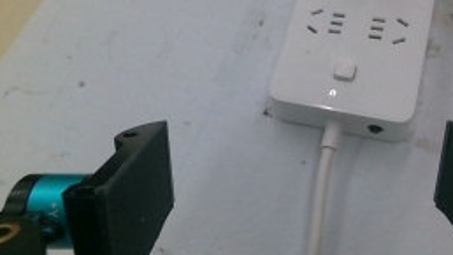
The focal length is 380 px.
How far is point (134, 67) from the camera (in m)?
0.294
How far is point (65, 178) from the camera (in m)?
0.081
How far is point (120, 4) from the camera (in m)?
0.327
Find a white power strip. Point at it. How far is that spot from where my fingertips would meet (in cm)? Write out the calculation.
Where the fingertips would meet: at (305, 162), depth ≈ 11.2 cm
White power strip: at (348, 65), depth ≈ 22.2 cm
Ahead = object depth − fingertip depth = 22.2 − 11.2 = 11.0 cm
Right of the fingertips ≈ 3.6 cm
Down from the fingertips ≈ -5.0 cm
Distance = √(ahead² + right² + down²) = √(11.0² + 3.6² + (-5.0)²) = 12.6 cm
